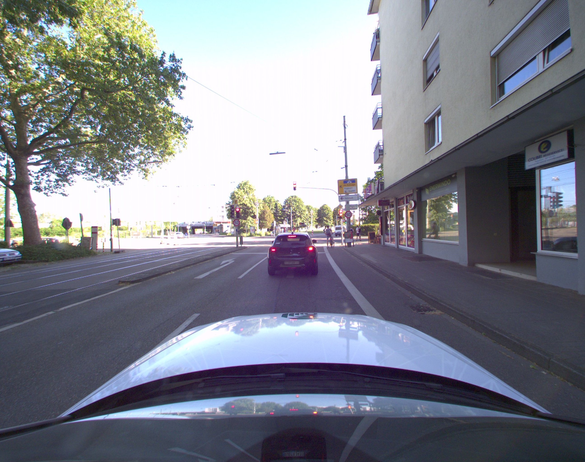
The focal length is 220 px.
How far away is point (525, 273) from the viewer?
529 cm

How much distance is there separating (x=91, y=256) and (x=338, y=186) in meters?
19.2

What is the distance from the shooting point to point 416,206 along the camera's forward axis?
419 inches

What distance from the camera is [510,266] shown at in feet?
20.1

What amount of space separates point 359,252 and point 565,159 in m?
8.84

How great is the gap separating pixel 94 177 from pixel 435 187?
27.0 meters

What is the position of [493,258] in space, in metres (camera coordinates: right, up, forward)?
(6.27, -0.91, 6.95)

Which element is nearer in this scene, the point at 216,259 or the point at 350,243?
the point at 216,259

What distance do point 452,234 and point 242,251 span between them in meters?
12.3

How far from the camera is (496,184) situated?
6930 millimetres

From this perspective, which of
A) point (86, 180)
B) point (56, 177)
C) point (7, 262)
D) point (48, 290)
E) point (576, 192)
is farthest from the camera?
point (86, 180)

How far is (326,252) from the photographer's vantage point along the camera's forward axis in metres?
14.1

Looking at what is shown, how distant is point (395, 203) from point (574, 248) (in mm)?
9848

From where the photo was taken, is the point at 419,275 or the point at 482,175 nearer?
the point at 419,275

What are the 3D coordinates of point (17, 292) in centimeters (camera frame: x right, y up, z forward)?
(-736, -163, 576)

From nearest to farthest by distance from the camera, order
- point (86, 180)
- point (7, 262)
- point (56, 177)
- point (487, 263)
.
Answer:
point (487, 263) < point (7, 262) < point (56, 177) < point (86, 180)

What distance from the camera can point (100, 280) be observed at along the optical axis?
7047mm

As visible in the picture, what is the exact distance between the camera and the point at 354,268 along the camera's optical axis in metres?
8.30

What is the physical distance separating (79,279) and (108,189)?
16.0 m

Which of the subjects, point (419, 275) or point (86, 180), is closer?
point (419, 275)

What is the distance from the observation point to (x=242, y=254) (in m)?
13.8

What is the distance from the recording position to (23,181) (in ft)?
45.9

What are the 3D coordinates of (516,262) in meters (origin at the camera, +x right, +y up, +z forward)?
(6.89, -1.00, 6.86)
